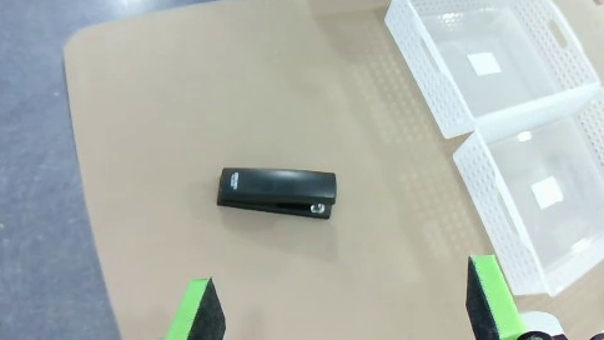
Query: Longest side of the stapler — how long in centimetres? Just the number.
Result: 11
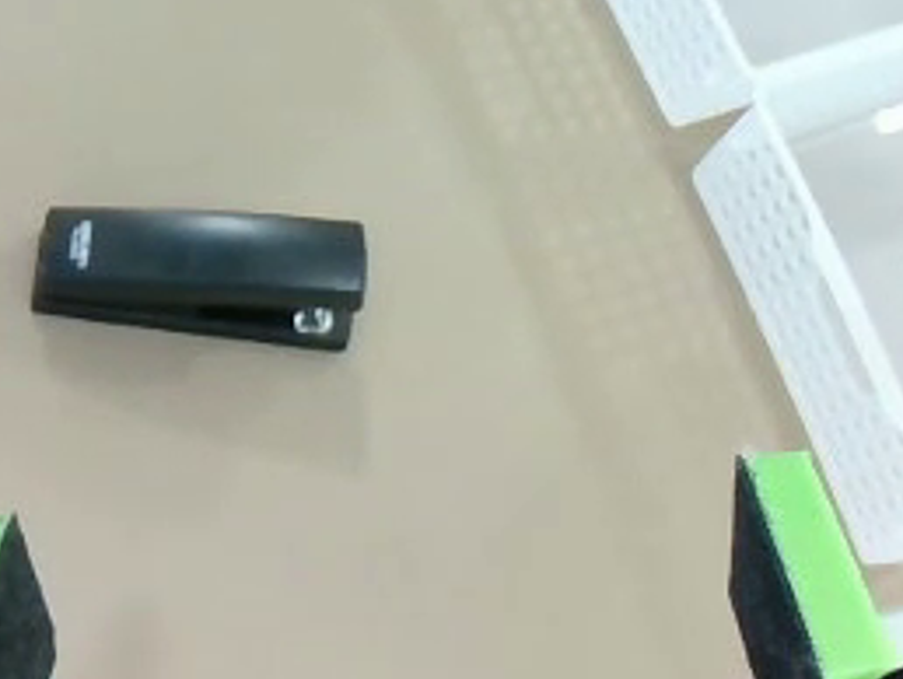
Query: Longest side of the black stapler — how long in centimetres? Just the number.
Result: 11
